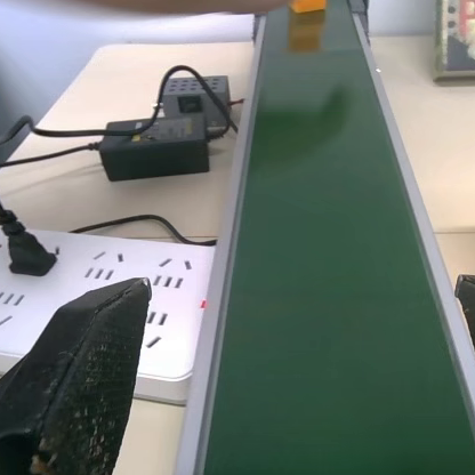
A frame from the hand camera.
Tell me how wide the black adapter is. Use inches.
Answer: around 1.7 inches
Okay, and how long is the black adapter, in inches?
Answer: around 3.5 inches
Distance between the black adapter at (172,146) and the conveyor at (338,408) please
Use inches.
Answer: around 11.1 inches
